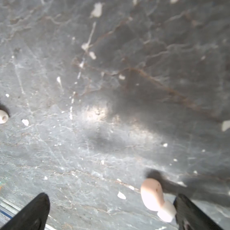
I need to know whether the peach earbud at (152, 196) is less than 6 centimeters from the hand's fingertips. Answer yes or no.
yes
